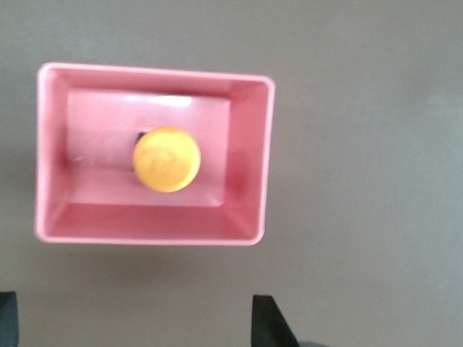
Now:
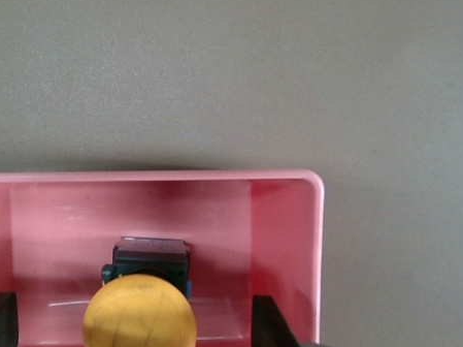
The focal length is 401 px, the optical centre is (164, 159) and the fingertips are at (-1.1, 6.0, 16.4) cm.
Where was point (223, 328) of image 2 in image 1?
[205, 199]
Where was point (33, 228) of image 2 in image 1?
[83, 121]
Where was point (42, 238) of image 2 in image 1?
[89, 128]
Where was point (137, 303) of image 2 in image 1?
[167, 140]
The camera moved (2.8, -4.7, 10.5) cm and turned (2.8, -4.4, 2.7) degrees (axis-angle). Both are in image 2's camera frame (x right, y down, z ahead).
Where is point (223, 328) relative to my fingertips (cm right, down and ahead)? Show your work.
Match in image 1: (205, 199)
Lens distortion: small
With the camera's turn undone = (205, 199) rotated by (-2.8, 4.4, -2.7) degrees = (239, 217)
Parallax in y = 217 - 328 = -111 px
Pixels from centre = 217 - 159 = 58 px
Depth = (focal length * move down - pixels from centre * move ahead) / parallax = (401 * (-4.7) - 58 * 10.5) / (-111) = (-1884.7 - 609) / (-111) = -2493.7 / (-111) = 22.5 cm
Right of the camera = (x - centre x) * depth / focal length = (223 - 164) * 22.5 / 401 = 3.3 cm
Down from the camera = (y - centre y) * depth / focal length = (328 - 159) * 22.5 / 401 = 9.5 cm
From the fingertips = (right, down, depth) - fingertips = (3.3, 9.5, 22.5) - (-1.1, 6.0, 16.4) = (4.4, 3.5, 6.1) cm
Would closing now pinch that exact spot? no
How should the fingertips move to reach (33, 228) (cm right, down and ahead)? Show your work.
Match in image 1: (83, 121)
Lens distortion: small
With the camera's turn undone = (83, 121) rotated by (-2.8, 4.4, -2.7) degrees = (114, 144)
Parallax in y = 144 - 228 = -84 px
Pixels from centre = 144 - 159 = -15 px
Depth = (focal length * move down - pixels from centre * move ahead) / parallax = (401 * (-4.7) - (-15) * 10.5) / (-84) = (-1884.7 - (-157.5)) / (-84) = -1727.2 / (-84) = 20.6 cm
Right of the camera = (x - centre x) * depth / focal length = (33 - 164) * 20.6 / 401 = -6.7 cm
Down from the camera = (y - centre y) * depth / focal length = (228 - 159) * 20.6 / 401 = 3.5 cm
From the fingertips = (right, down, depth) - fingertips = (-6.7, 3.5, 20.6) - (-1.1, 6.0, 16.4) = (-5.6, -2.5, 4.2) cm
Would closing now pinch that exact spot? no
